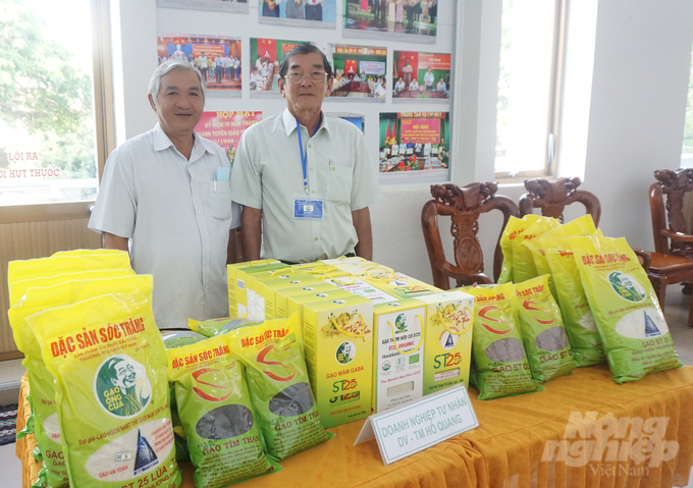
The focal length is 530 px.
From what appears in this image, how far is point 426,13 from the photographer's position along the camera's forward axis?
3291 millimetres

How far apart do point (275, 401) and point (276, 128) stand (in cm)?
127

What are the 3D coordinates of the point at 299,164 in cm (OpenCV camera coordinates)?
(-18, -31, 204)

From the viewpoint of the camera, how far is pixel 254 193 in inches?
79.8

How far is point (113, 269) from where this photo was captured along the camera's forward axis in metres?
1.16

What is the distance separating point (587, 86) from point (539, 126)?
1.50 ft

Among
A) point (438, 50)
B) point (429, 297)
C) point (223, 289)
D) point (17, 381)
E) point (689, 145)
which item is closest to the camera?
point (429, 297)

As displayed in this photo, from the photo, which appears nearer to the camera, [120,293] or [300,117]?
[120,293]

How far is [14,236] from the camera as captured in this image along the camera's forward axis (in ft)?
9.11

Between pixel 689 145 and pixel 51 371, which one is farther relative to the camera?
pixel 689 145

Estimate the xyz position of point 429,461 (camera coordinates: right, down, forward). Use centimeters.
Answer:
(17, 44, 108)

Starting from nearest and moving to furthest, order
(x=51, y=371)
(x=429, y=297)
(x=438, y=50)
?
1. (x=51, y=371)
2. (x=429, y=297)
3. (x=438, y=50)

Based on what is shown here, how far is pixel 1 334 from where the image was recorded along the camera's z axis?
2840 mm

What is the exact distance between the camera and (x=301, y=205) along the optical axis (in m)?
2.02

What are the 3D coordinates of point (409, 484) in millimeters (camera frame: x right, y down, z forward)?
(123, 471, 1029)

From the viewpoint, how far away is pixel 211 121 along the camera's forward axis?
282 centimetres

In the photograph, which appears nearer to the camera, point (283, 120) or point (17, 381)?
point (283, 120)

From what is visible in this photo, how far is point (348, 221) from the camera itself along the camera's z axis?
214cm

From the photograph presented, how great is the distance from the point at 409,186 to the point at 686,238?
2055mm

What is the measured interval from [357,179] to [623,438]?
52.4 inches

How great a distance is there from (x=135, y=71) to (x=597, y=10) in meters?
3.22

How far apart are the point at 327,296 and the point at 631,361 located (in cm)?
87

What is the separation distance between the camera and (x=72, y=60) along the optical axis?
9.29ft
